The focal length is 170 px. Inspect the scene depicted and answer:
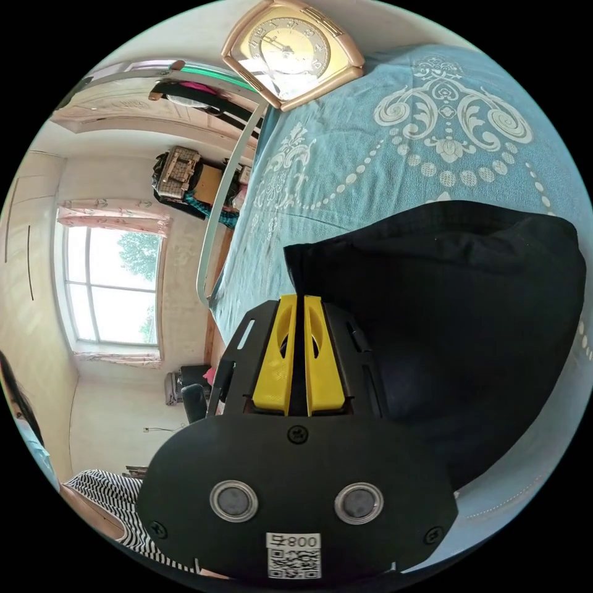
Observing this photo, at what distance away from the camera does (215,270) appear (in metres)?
3.016

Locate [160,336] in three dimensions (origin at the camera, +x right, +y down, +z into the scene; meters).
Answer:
(-2.886, 0.749, 2.871)

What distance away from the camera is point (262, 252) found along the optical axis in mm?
470

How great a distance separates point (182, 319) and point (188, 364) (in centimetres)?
124.5

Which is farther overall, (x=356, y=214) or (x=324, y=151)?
(x=324, y=151)

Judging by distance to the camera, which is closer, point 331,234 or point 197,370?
point 331,234

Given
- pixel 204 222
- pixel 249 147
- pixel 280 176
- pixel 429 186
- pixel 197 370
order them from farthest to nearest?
pixel 197 370 > pixel 204 222 > pixel 249 147 > pixel 280 176 > pixel 429 186

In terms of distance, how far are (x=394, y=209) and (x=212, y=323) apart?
3819mm

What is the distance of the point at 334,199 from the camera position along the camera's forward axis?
0.896 feet

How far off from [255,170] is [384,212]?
63.0 cm

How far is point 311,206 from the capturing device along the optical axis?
32.1 centimetres

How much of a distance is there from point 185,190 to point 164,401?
4490mm

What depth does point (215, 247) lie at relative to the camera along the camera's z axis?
2742 millimetres

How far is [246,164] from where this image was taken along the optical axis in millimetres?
1573

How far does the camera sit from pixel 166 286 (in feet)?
8.610

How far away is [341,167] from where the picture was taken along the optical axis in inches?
10.23

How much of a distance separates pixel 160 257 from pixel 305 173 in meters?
3.180

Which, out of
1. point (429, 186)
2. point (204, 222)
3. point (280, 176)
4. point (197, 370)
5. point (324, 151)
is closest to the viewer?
point (429, 186)

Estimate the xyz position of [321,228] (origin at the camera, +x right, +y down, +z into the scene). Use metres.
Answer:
(0.041, -0.131, 0.295)

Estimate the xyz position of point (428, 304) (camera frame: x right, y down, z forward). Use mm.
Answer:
(130, 4, 145)

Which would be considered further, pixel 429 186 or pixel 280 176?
pixel 280 176

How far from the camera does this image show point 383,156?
0.635 feet

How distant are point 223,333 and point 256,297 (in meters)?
0.321
